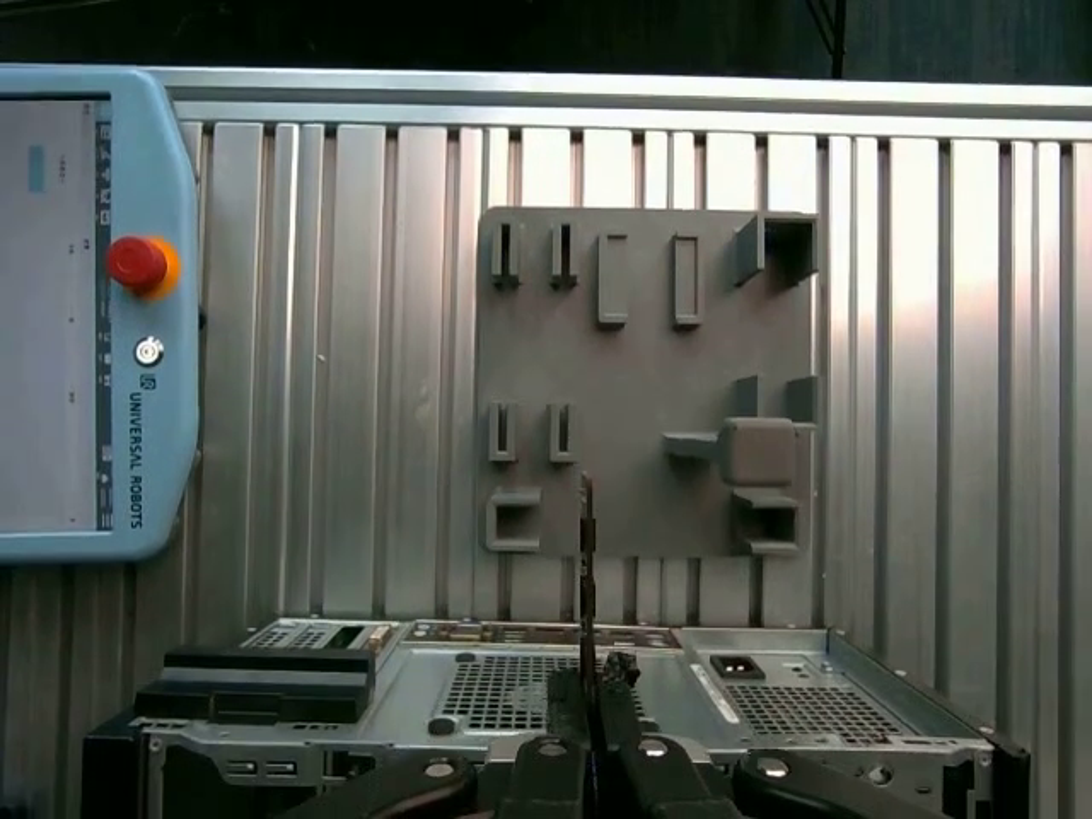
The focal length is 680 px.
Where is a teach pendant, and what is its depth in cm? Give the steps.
Pixel: (86, 306)
Endpoints: (99, 69), (99, 560)
Size in the image = 560 − 69 = 491 px
True size ≈ 28.8 cm
Depth = focal length × true size / size in the image = 680 × 28.8 / 491 = 39.9 cm
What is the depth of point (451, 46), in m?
1.228
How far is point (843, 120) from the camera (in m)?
0.430
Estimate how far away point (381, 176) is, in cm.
42.9
